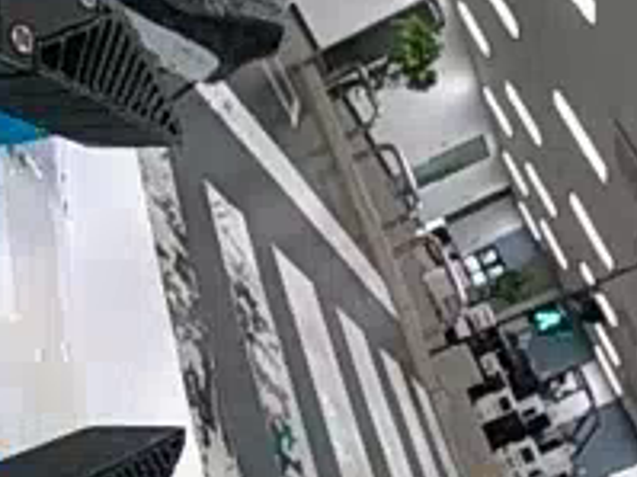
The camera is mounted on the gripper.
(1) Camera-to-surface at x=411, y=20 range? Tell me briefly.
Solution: Depth: 8.27m.
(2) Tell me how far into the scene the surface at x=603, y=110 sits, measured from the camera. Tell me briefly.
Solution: It's 6.07m away.
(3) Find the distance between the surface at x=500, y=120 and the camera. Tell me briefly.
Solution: It's 8.15m away.
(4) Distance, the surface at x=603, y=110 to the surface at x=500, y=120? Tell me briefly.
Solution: Estimated: 2.13m.
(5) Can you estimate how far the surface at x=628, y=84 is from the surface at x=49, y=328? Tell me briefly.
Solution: Somewhere around 5.47m.
